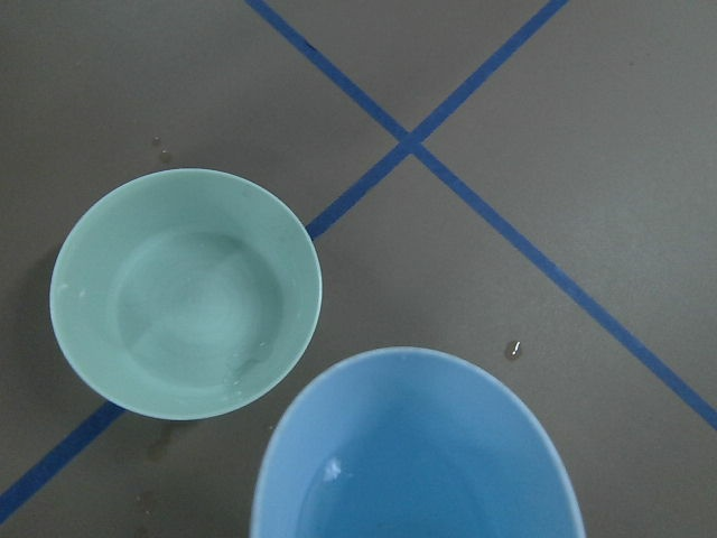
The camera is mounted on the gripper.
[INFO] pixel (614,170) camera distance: 35.5 cm
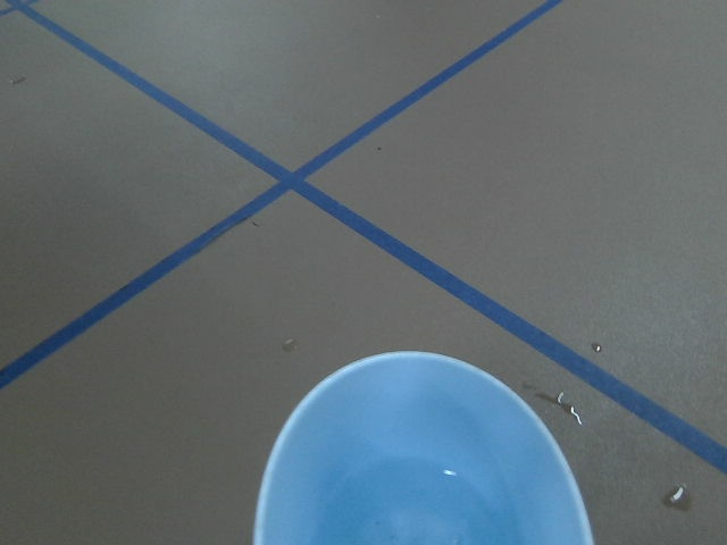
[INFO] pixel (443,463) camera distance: 18.3 cm
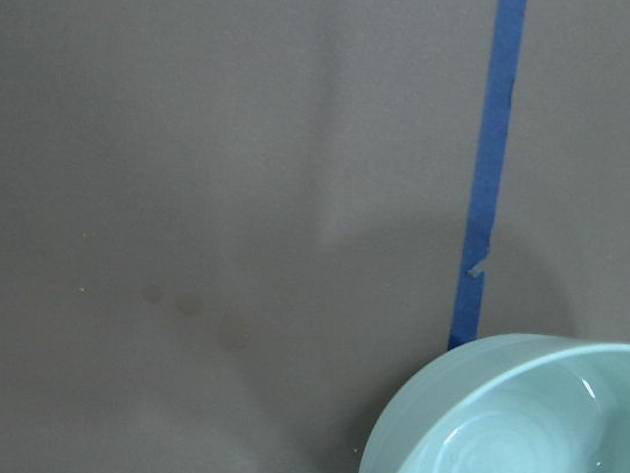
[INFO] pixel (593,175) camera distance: 18.3 cm
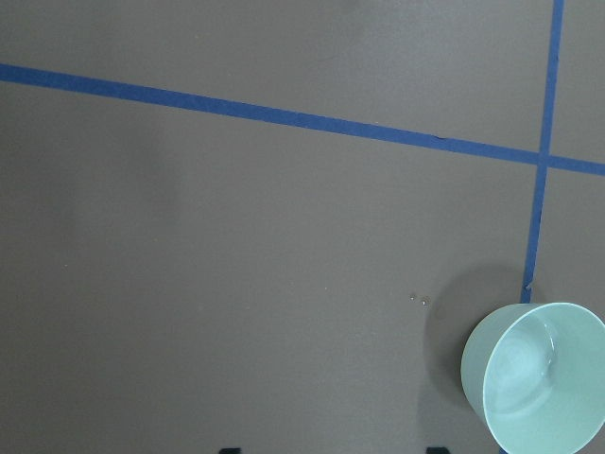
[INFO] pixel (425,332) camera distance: 34.1 cm
